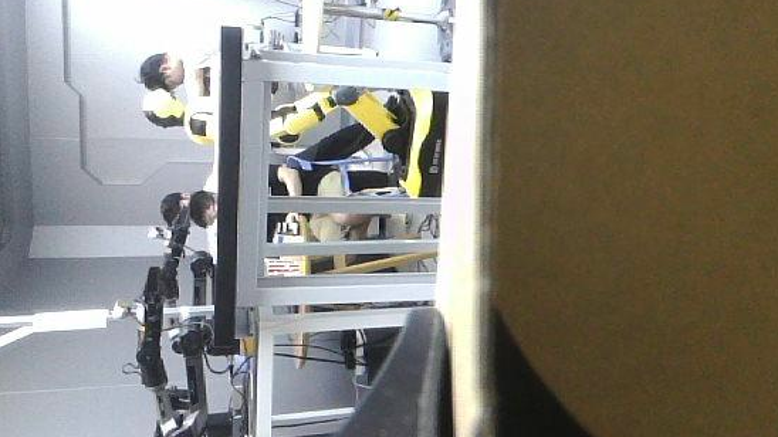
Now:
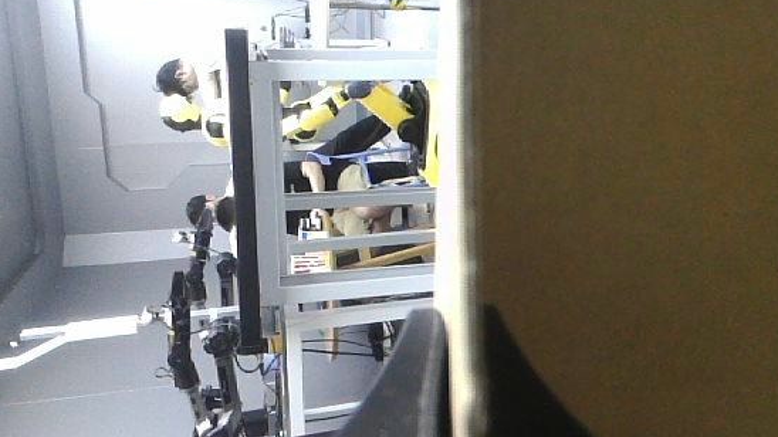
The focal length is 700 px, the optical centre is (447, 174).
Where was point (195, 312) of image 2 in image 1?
[167, 310]
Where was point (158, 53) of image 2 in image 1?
[142, 47]
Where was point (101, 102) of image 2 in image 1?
[81, 93]
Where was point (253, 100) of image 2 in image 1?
[244, 98]
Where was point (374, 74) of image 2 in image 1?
[362, 81]
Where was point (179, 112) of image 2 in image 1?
[162, 107]
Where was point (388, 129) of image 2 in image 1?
[371, 138]
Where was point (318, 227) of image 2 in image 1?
[295, 232]
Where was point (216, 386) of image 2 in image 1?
[182, 387]
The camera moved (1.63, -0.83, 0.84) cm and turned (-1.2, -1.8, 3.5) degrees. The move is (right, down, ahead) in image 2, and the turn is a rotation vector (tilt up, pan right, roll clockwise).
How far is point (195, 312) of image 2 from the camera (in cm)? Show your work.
In image 1: (167, 310)
Lens distortion: small
With the camera's turn undone = (167, 310) rotated by (1.2, 1.8, -3.5) degrees = (201, 309)
Shift in x = 201 − 195 = 6 px, too small to triangulate
Depth by eye ≈ 189.2 cm
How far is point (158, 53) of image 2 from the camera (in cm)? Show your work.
In image 1: (142, 47)
Lens distortion: small
With the camera's turn undone = (142, 47) rotated by (1.2, 1.8, -3.5) degrees = (159, 52)
Shift in x = 159 − 158 = 1 px, too small to triangulate
Depth by eye ≈ 452.4 cm
